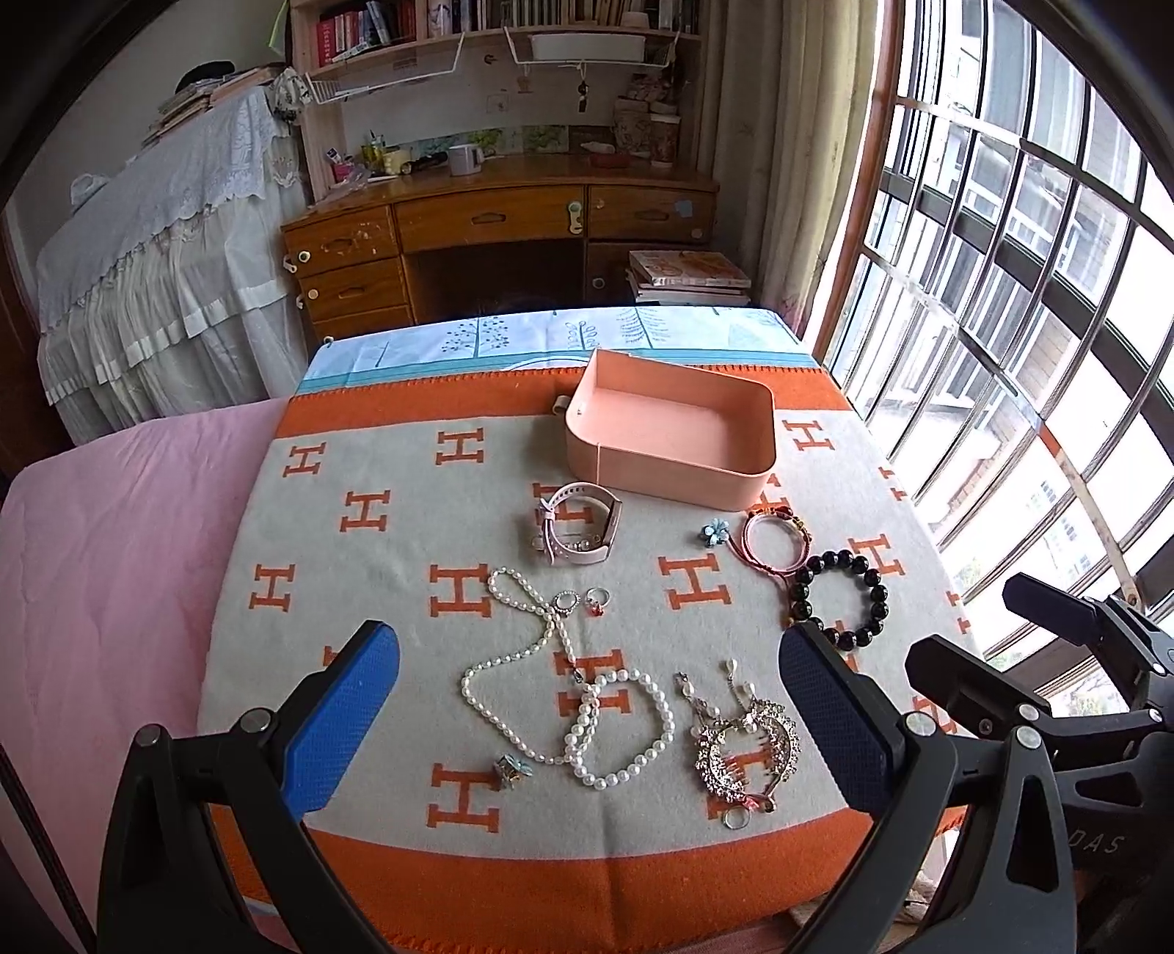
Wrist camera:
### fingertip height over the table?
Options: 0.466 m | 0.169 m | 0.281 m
0.169 m

